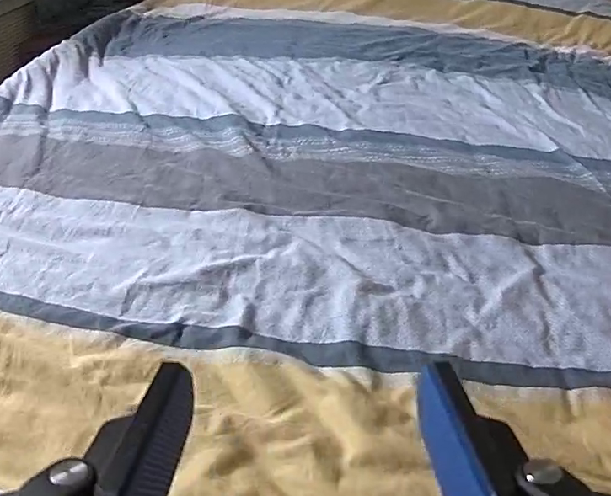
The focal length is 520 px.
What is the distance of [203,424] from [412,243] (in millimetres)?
290

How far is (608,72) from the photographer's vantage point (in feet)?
3.731

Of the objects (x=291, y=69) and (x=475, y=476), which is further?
(x=291, y=69)

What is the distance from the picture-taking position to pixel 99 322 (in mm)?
445

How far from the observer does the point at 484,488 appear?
7.4 cm

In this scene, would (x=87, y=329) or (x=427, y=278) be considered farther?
(x=427, y=278)

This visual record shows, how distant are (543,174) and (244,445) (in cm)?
55.2

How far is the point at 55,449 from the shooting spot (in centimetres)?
34.1

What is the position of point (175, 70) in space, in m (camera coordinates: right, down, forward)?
(-0.266, -0.363, 0.993)

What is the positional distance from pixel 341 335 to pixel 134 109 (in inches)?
23.53

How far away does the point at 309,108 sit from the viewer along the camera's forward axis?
83.3cm

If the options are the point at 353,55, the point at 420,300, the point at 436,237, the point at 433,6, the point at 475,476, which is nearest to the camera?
the point at 475,476

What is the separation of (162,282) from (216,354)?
0.348 feet

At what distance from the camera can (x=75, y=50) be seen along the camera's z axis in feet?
3.507

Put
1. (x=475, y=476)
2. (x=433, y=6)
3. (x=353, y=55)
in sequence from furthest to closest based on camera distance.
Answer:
(x=433, y=6) → (x=353, y=55) → (x=475, y=476)

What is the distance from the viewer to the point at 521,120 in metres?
0.825

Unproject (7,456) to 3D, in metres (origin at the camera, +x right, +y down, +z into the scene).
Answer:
(-0.230, 0.162, 0.329)

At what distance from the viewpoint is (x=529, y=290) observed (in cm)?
48.7

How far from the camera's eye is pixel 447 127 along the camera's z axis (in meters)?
0.788

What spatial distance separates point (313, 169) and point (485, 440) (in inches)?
23.47

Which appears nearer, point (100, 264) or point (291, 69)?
point (100, 264)

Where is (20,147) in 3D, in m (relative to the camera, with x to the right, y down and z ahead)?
(-0.446, -0.155, 0.713)

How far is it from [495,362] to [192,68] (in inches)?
33.06
